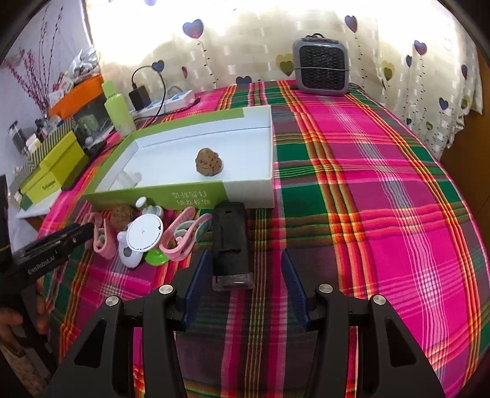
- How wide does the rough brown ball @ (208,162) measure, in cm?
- 2.7 centimetres
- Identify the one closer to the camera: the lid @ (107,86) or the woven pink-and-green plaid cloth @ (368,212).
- the woven pink-and-green plaid cloth
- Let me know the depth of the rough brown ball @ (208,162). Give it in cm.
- 18.4 centimetres
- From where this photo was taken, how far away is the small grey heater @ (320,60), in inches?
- 10.5 inches
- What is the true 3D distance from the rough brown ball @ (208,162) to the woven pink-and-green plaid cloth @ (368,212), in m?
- 0.159 metres
